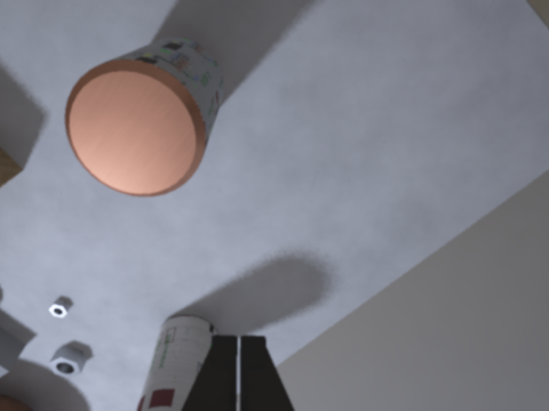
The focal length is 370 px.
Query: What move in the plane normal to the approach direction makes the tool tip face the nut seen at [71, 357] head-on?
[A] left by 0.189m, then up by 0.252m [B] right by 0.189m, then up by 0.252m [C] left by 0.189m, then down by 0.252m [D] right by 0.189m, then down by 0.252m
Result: C
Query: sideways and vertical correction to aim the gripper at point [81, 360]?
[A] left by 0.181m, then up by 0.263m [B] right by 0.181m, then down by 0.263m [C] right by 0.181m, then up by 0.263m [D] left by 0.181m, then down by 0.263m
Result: D
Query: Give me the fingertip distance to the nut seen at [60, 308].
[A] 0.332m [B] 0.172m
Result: A
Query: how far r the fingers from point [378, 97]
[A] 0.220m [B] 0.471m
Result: A
